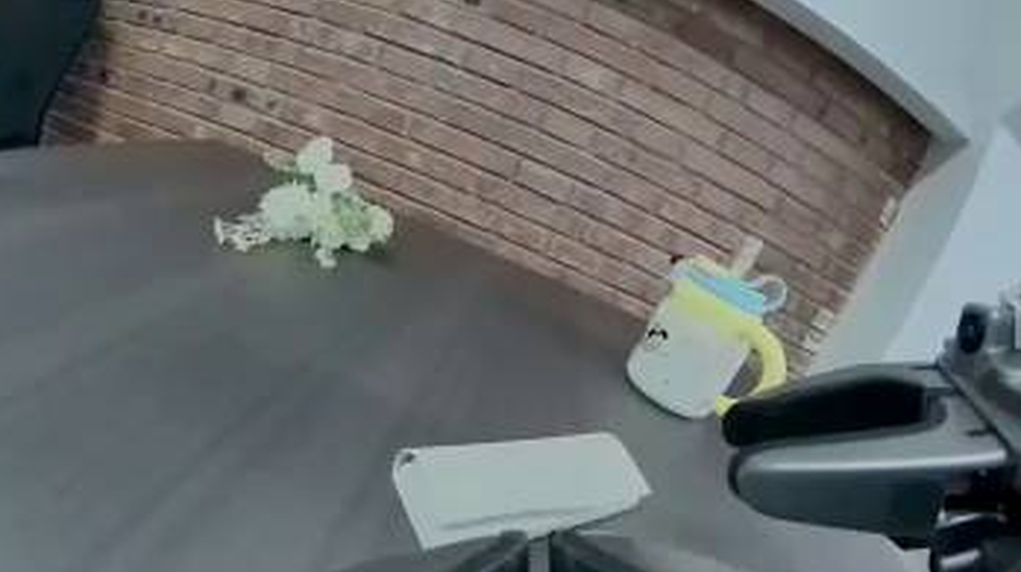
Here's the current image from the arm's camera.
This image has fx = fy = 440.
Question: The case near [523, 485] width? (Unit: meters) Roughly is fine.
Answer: Somewhere near 0.05 m.

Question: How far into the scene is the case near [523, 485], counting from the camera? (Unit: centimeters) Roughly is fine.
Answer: Its depth is about 24 cm.

